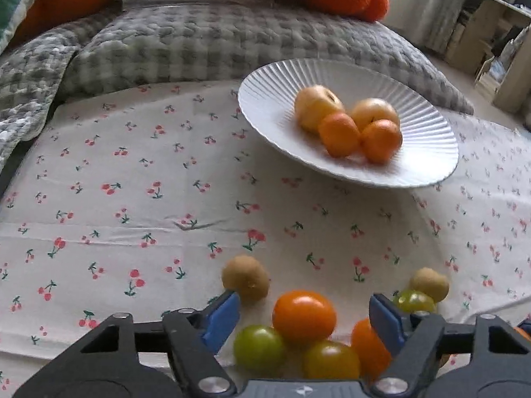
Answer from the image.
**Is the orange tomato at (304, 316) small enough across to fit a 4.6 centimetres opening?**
yep

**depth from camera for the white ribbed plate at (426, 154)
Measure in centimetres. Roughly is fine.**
26

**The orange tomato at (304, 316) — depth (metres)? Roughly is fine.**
0.16

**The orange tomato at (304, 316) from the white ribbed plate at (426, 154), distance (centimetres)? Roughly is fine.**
20

